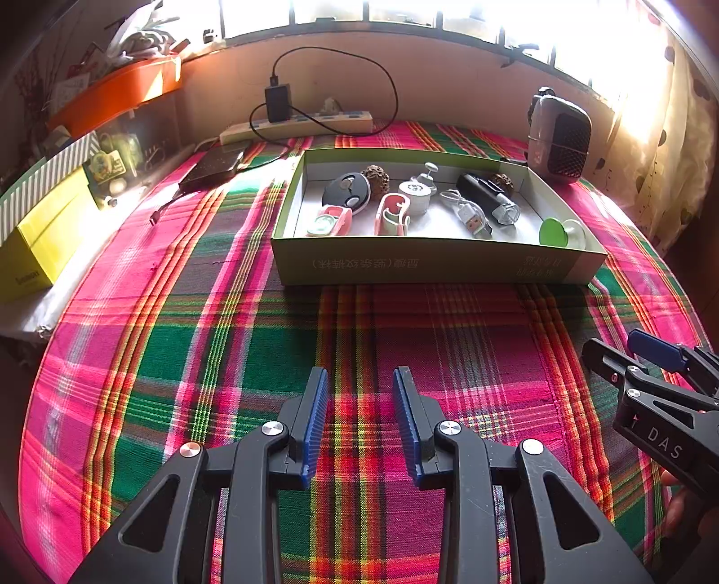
What is the depth value of point (438,78)?
A: 15 inches B: 30 inches C: 8 inches
A
Which is nearer to us in this shot, point (247,343) or point (329,226)?
A: point (247,343) B: point (329,226)
A
Point (136,202): less than 20 inches from camera?
A: No B: Yes
B
does point (410,238) sit further than 2 inches away from the lens
A: No B: Yes
B
how far away is point (592,247) from the camera in this shot
A: 6 inches B: 3 inches C: 1 inch D: 14 inches
A
Compute the depth of point (399,342) in camera coordinates.
A: 6 inches B: 3 inches C: 1 inch
A
